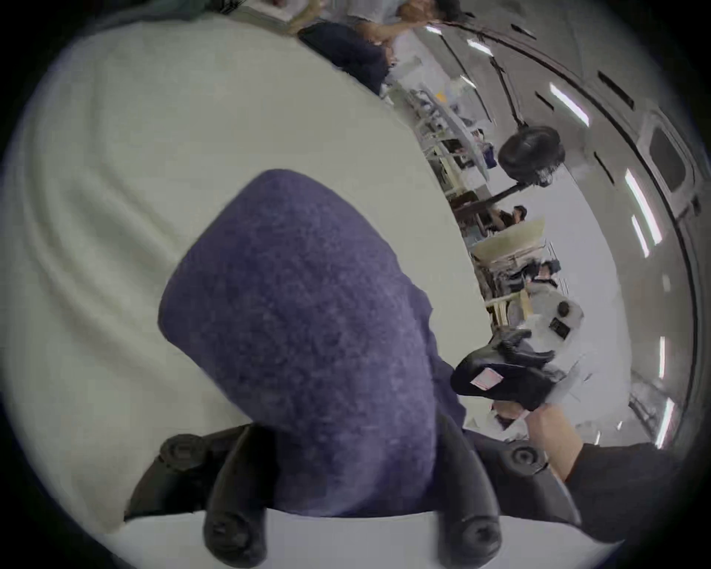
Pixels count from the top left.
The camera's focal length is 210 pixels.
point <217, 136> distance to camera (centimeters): 15
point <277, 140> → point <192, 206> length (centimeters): 15
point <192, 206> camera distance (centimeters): 12
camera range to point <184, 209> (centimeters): 12
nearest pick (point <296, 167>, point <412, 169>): point <296, 167>
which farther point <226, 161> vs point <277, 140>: point <277, 140>
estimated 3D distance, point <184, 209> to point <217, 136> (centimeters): 10
